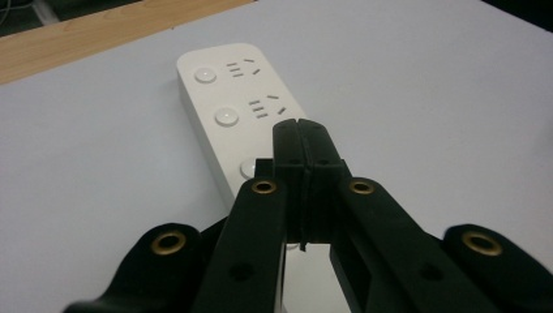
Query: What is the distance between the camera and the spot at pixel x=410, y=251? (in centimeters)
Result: Roughly 5.6 cm
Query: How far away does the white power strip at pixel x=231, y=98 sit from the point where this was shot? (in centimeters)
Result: Roughly 19.6 cm
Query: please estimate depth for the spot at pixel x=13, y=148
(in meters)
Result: Roughly 0.191 m
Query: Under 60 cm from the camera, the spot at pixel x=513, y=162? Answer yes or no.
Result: Yes
